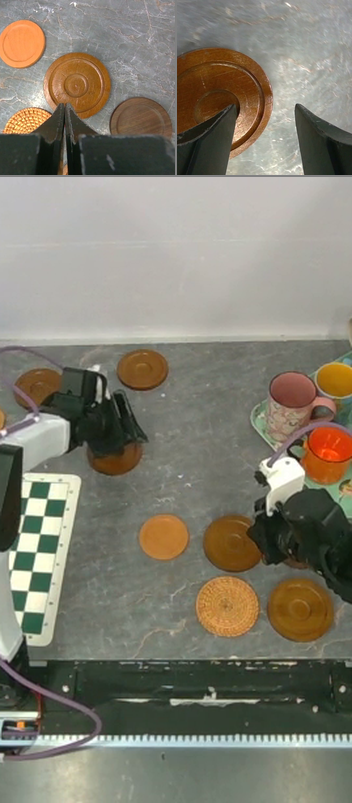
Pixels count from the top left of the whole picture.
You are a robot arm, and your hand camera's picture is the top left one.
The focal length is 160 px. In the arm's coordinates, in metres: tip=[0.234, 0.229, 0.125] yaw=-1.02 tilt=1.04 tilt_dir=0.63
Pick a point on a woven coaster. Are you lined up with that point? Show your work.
Woven coaster: pixel (27, 120)
Going straight down, the gripper lands at: (76, 108)
Error right in the picture ≈ -0.083 m
Error up in the picture ≈ -0.020 m
Picture right, in the arm's axes = (cos(yaw), sin(yaw)) = (cos(-1.02), sin(-1.02)) = (0.523, -0.852)
Picture up, in the arm's axes = (-sin(yaw), cos(yaw)) = (0.852, 0.523)
Move = error right * picture right + error up * picture up = -0.083 * (0.523, -0.852) + (-0.020) * (0.852, 0.523) = (-0.060, 0.060) m
Target = tip + move = (0.234, 0.229) + (-0.060, 0.060) = (0.174, 0.289) m
Length of the move = sqrt((-0.060)^2 + 0.060^2) = 0.085 m
Lined up (within 0.02 m)? 0.085 >= 0.02, so no
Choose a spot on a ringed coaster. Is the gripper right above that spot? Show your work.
Ringed coaster: pixel (76, 84)
Going straight down, the gripper lands at: (76, 108)
Error right in the picture ≈ 0.002 m
Error up in the picture ≈ 0.038 m
Picture right, in the arm's axes = (cos(yaw), sin(yaw)) = (cos(-1.02), sin(-1.02)) = (0.523, -0.852)
Picture up, in the arm's axes = (-sin(yaw), cos(yaw)) = (0.852, 0.523)
Move = error right * picture right + error up * picture up = 0.002 * (0.523, -0.852) + 0.038 * (0.852, 0.523) = (0.033, 0.018) m
Target = tip + move = (0.234, 0.229) + (0.033, 0.018) = (0.267, 0.247) m
Length of the move = sqrt(0.033^2 + 0.018^2) = 0.038 m
Lined up (within 0.02 m)? 0.038 >= 0.02, so no
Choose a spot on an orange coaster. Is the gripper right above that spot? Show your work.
Orange coaster: pixel (21, 43)
Going straight down, the gripper lands at: (76, 108)
Error right in the picture ≈ -0.097 m
Error up in the picture ≈ 0.116 m
Picture right, in the arm's axes = (cos(yaw), sin(yaw)) = (cos(-1.02), sin(-1.02)) = (0.523, -0.852)
Picture up, in the arm's axes = (-sin(yaw), cos(yaw)) = (0.852, 0.523)
Move = error right * picture right + error up * picture up = -0.097 * (0.523, -0.852) + 0.116 * (0.852, 0.523) = (0.048, 0.143) m
Target = tip + move = (0.234, 0.229) + (0.048, 0.143) = (0.282, 0.372) m
Length of the move = sqrt(0.048^2 + 0.143^2) = 0.151 m
Lined up (within 0.02 m)? 0.151 >= 0.02, so no
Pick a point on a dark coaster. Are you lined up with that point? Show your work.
Dark coaster: pixel (140, 117)
Going straight down, the gripper lands at: (76, 108)
Error right in the picture ≈ 0.100 m
Error up in the picture ≈ -0.015 m
Picture right, in the arm's axes = (cos(yaw), sin(yaw)) = (cos(-1.02), sin(-1.02)) = (0.523, -0.852)
Picture up, in the arm's axes = (-sin(yaw), cos(yaw)) = (0.852, 0.523)
Move = error right * picture right + error up * picture up = 0.100 * (0.523, -0.852) + (-0.015) * (0.852, 0.523) = (0.040, -0.093) m
Target = tip + move = (0.234, 0.229) + (0.040, -0.093) = (0.274, 0.136) m
Length of the move = sqrt(0.040^2 + (-0.093)^2) = 0.101 m
Lined up (within 0.02 m)? 0.101 >= 0.02, so no
